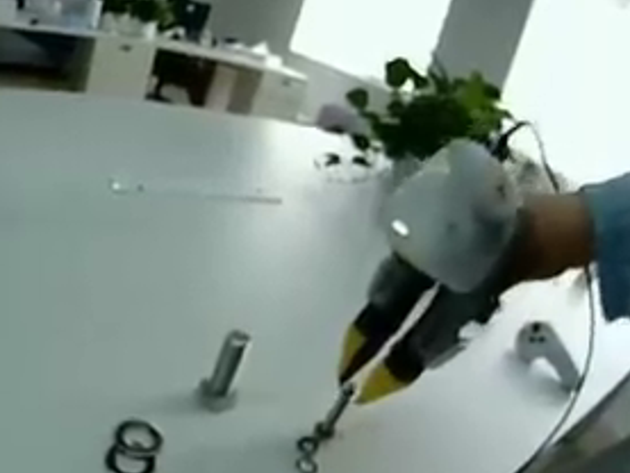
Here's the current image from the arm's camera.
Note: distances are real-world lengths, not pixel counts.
The point at (x=158, y=198) and the point at (x=271, y=285) sit about 23.7 cm from each other.
From the camera's viewpoint, the farther of the point at (x=158, y=198) and the point at (x=67, y=205) is the point at (x=158, y=198).
The range from the camera to the point at (x=101, y=21) is 302.8 cm.
When the point at (x=317, y=144) and the point at (x=271, y=285) are compared by distance to the camera, the closer is the point at (x=271, y=285).
